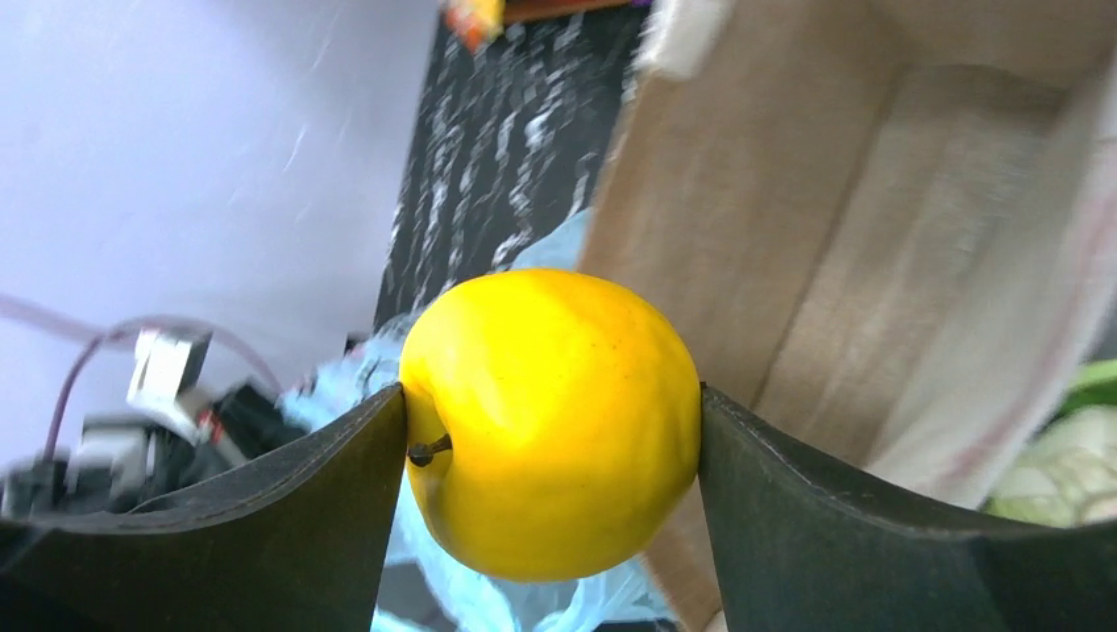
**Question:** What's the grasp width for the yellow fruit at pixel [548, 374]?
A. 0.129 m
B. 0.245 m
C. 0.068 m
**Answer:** C

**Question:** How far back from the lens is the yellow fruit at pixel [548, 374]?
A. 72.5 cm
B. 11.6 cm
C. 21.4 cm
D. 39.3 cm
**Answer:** B

